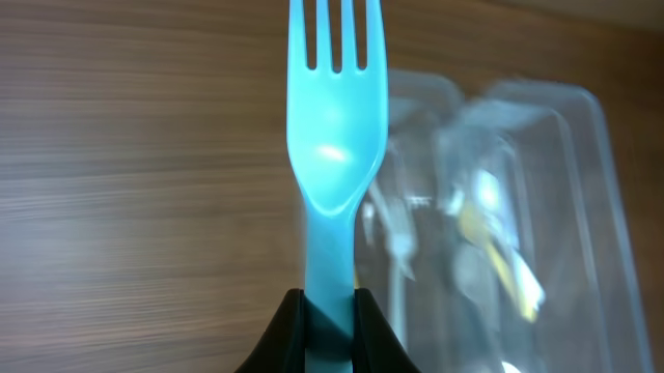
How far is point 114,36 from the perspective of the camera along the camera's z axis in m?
0.304

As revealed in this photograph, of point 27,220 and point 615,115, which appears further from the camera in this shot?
point 615,115

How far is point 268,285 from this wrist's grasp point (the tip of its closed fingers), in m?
0.224

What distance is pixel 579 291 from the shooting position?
404mm

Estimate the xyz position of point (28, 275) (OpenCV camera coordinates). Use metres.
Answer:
(-0.234, 0.067, 0.256)

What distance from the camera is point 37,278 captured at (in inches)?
10.12

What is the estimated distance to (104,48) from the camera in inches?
11.79

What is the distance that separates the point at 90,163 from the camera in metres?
0.281

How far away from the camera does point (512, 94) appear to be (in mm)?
315

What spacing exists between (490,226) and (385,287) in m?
0.145

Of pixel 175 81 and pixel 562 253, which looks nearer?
pixel 175 81

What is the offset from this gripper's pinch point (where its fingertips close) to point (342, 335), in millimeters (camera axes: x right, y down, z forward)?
(4, 6, -5)

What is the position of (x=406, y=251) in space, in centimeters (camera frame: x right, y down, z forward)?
(7.5, 6.6, 34.8)

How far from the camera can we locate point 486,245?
0.373m

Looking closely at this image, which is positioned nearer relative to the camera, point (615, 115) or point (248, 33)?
point (248, 33)

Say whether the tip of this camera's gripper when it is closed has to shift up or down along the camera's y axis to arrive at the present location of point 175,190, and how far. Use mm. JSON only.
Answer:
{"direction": "up", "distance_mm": 31}

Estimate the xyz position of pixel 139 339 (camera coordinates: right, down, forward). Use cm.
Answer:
(-15.6, 12.3, 26.9)

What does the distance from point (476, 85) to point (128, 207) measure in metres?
0.401

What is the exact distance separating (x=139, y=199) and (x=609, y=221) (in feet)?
1.811

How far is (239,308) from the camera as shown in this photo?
0.966 ft

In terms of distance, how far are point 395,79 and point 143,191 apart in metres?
0.282

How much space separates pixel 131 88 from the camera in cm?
30.0

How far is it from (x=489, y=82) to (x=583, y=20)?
0.729ft

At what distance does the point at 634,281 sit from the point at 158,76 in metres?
0.609

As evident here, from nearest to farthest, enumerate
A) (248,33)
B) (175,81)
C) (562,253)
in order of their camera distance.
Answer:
(175,81) → (248,33) → (562,253)

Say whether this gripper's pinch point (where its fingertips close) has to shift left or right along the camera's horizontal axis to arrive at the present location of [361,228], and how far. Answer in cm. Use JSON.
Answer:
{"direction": "right", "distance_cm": 2.9}

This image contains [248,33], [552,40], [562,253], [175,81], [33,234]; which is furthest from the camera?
[552,40]
